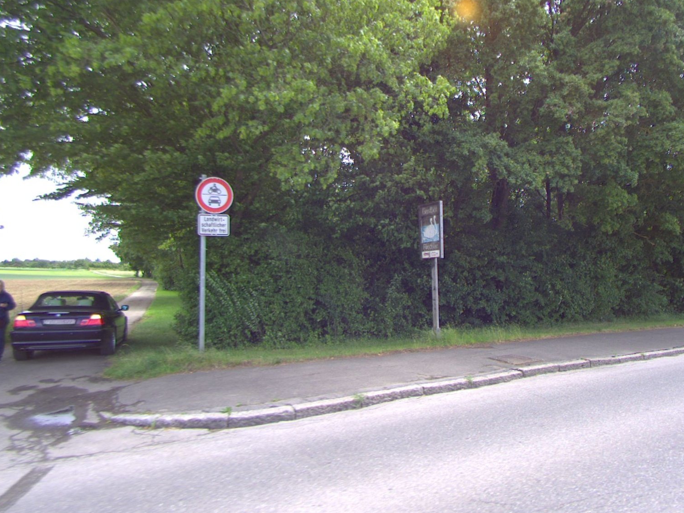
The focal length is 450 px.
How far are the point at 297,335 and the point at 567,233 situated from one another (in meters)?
8.91

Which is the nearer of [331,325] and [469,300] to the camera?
[331,325]

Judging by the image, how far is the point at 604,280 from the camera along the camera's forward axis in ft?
46.6

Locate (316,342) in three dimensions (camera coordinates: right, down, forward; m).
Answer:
(-0.57, 1.88, 10.18)

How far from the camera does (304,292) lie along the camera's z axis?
35.9 ft

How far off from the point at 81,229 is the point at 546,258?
34.0 m

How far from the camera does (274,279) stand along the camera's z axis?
10623 millimetres

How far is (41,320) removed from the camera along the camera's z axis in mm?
8953

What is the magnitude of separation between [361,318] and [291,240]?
2.73 m

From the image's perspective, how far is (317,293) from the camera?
441 inches

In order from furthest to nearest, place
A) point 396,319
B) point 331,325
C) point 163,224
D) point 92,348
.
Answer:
point 396,319 → point 331,325 → point 163,224 → point 92,348

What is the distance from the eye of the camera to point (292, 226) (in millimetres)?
11123

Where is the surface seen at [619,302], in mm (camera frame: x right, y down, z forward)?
(10765, 1703, 16769)

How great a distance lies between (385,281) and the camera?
14630 millimetres

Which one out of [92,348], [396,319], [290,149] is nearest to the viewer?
[290,149]

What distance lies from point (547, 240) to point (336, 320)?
6977 mm

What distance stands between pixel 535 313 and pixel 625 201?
15.7 feet

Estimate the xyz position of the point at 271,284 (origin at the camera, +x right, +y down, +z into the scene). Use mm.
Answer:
(-1642, 625, 10631)

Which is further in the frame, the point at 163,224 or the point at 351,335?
the point at 351,335

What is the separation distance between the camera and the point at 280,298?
10.7 metres

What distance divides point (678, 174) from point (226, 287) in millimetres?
11856

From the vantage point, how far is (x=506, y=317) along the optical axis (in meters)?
13.7

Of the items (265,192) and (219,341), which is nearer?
(219,341)
